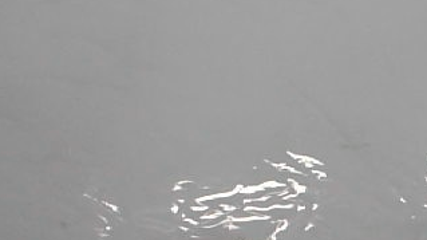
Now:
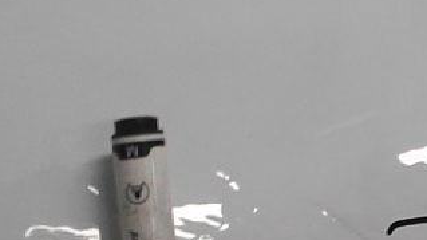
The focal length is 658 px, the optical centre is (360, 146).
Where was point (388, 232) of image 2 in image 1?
out of view
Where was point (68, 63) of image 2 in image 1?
[305, 1]
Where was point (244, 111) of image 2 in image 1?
out of view
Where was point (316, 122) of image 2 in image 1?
out of view
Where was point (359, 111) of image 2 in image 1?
out of view
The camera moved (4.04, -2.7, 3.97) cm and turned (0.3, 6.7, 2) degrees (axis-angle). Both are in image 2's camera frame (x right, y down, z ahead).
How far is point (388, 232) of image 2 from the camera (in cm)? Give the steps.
Match in image 1: out of view, so can't triangulate
Depth: about 27.5 cm
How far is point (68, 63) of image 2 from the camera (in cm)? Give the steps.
Match in image 1: (305, 1)
Lens distortion: small
Without the rotation = (305, 1) rotated by (-0.3, -6.7, -2) degrees = (221, 6)
Shift in x = 221 - 68 = 153 px
Pixels from centre = 221 - 360 = -139 px
Depth = (focal length * move right - pixels from centre * move ahead) / shift = (658 * 4.04 - (-139) * 3.97) / 153 = (2658.32 - (-551.83)) / 153 = 3210.15 / 153 = 21.0 cm
